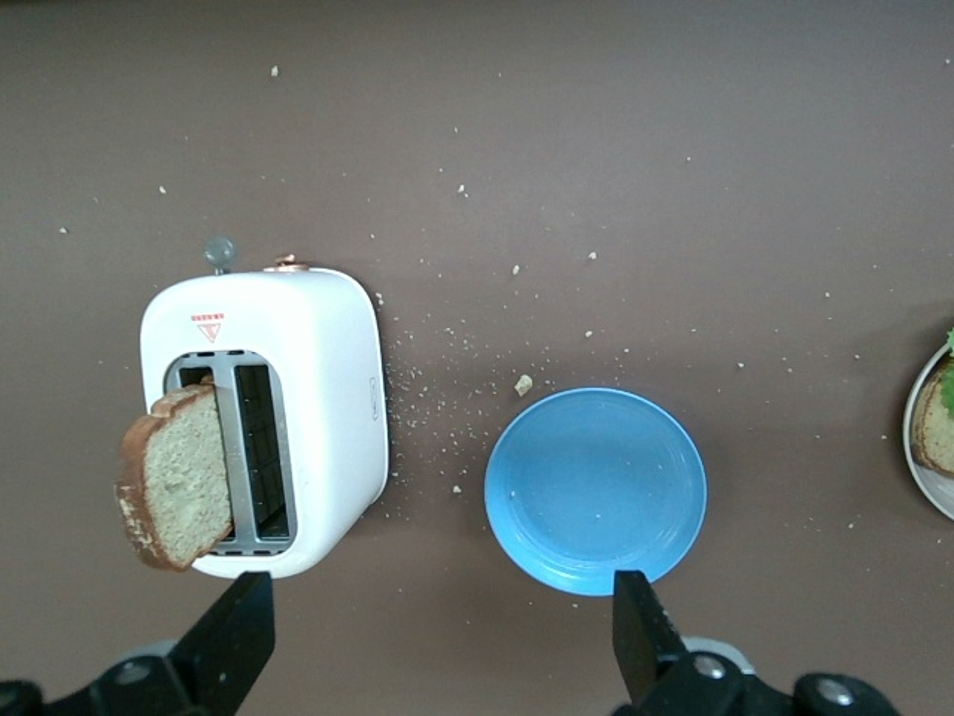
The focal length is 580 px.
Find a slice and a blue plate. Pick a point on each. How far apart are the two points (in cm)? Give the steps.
Slice: at (173, 484), depth ≈ 35.6 cm
Blue plate: at (594, 488), depth ≈ 53.8 cm
Offset across the image ≈ 29.8 cm
Depth offset = 53.8 - 35.6 = 18.2 cm
Straight-line distance = √(offset across the image² + depth offset²) = √(29.8² + 18.2²) = 34.9 cm
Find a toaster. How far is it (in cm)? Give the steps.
Location: (283, 336)
Opposite edges: (243, 273), (302, 569)
Span in the image = √((302 - 243)² + (569 - 273)²) = 302 px
Real span ≈ 21.3 cm
Distance from the camera = focal length × real span / span in the image = 580 × 21.3 / 302 = 40.9 cm
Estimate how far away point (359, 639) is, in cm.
60.1
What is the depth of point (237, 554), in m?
0.417
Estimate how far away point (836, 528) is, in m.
0.524
